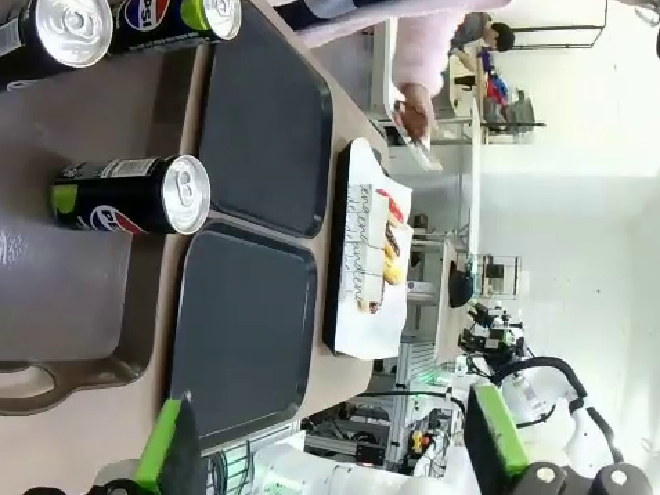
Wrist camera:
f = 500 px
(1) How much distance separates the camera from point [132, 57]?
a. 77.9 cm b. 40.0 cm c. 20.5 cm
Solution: b
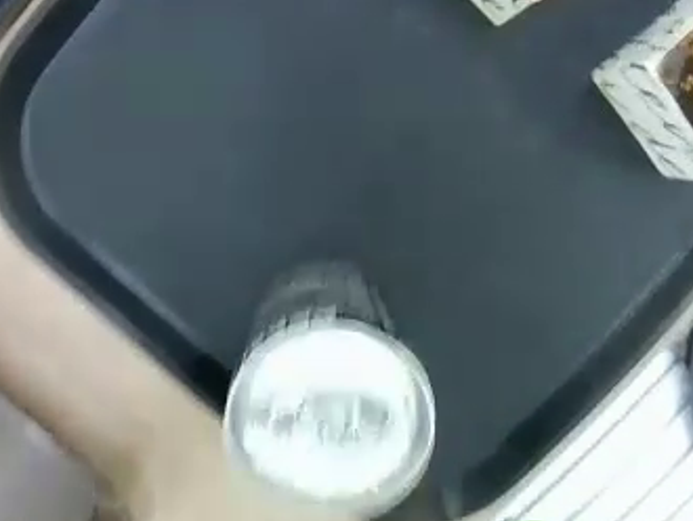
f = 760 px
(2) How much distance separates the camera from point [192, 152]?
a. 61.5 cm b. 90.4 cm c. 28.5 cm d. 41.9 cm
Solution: c
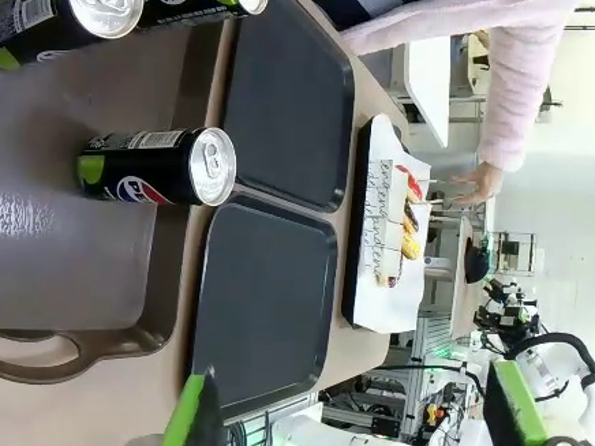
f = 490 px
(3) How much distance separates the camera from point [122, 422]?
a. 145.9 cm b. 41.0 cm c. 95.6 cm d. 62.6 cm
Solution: b
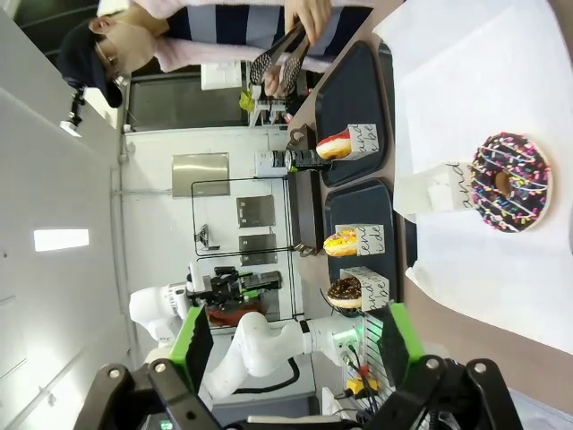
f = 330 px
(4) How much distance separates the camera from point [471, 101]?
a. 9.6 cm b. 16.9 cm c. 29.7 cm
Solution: c
